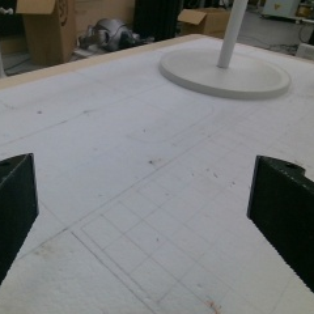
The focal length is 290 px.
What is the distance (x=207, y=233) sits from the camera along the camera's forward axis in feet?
0.691

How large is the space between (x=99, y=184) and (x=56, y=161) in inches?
1.98

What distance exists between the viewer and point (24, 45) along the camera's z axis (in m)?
2.415

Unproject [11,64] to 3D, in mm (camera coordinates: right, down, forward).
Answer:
(-1187, -755, 2166)

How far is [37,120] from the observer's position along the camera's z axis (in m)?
0.307

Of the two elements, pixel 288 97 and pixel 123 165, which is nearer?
pixel 123 165

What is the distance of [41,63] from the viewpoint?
2219 mm

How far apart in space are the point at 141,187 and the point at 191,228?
0.054 m

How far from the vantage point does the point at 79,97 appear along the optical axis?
1.203 ft

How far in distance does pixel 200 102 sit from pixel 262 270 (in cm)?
24.8

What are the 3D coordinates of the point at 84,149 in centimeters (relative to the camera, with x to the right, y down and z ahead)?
(-7.2, -0.7, 27.4)

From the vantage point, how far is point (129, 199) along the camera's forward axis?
22.7cm

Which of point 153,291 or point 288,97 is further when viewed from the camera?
point 288,97

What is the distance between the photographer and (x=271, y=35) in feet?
12.261

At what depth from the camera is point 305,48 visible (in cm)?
284.2

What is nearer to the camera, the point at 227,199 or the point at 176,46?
the point at 227,199

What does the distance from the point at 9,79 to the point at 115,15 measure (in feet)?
9.975
